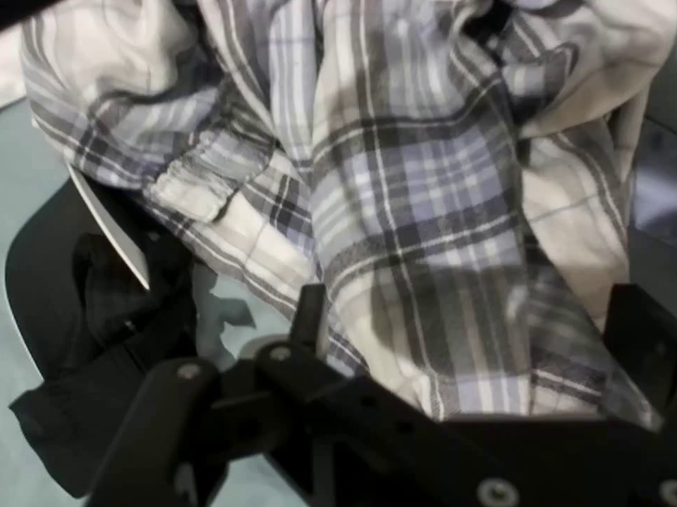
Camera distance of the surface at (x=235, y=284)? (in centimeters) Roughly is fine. Roughly 34 centimeters from the viewpoint.
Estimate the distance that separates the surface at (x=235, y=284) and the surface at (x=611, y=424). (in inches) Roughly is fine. Close to 11 inches.
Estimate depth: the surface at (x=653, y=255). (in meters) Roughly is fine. Depth: 0.24 meters.
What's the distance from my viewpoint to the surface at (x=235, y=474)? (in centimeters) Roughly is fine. I'd say 36 centimeters.
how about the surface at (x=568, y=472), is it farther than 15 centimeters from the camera no
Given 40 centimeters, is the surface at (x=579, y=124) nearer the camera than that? yes
